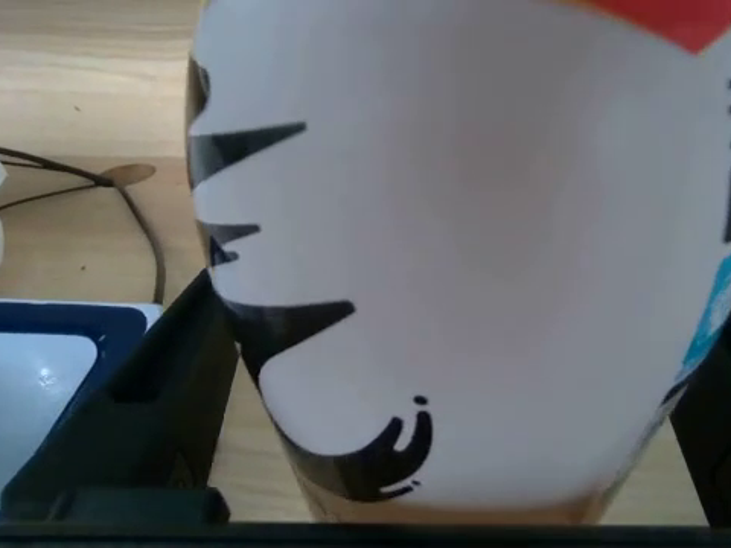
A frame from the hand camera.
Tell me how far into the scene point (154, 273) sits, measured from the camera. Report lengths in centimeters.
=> 32.0 cm
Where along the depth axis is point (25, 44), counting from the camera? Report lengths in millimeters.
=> 419 mm
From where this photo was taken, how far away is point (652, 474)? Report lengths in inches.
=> 7.0 in
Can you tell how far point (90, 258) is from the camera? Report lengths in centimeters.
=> 33.7 cm
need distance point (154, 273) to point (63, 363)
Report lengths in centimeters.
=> 16.8 cm
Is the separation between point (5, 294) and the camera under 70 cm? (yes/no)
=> Yes
